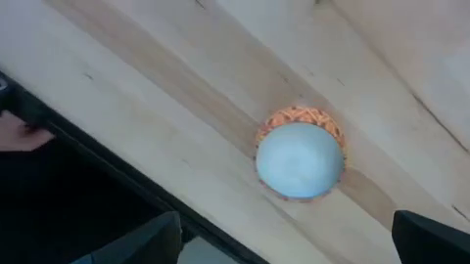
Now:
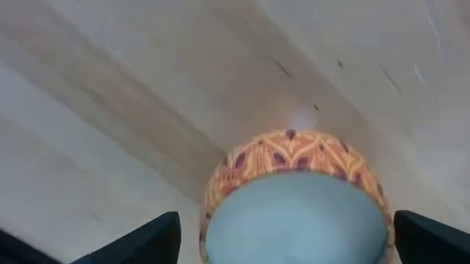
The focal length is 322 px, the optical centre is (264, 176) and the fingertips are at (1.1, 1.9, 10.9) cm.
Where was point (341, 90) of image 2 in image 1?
[314, 87]
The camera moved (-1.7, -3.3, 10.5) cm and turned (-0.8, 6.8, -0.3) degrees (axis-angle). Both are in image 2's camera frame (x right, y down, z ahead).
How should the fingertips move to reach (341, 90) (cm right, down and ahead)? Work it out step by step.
Match in image 1: (314, 87)
Lens distortion: small
With the camera's turn undone = (314, 87) rotated by (0.8, -6.8, 0.3) degrees = (276, 83)
Disparity in x = 276 - 341 = -65 px
Pixels from centre = 276 - 264 = 12 px
Depth = (focal length * move right - pixels from centre * move ahead) / disparity = (322 * (-1.7) - 12 * 10.5) / (-65) = (-547.4 - 126) / (-65) = -673.4 / (-65) = 10.4 cm
Right of the camera = (x - centre x) * depth / focal length = (341 - 264) * 10.4 / 322 = 2.5 cm
Down from the camera = (y - centre y) * depth / focal length = (90 - 176) * 10.4 / 322 = -2.8 cm
Offset = (right, down, depth) - fingertips = (2.5, -2.8, 10.4) - (1.1, 1.9, 10.9) = (1.4, -4.7, -0.5) cm
Between the fingers? no
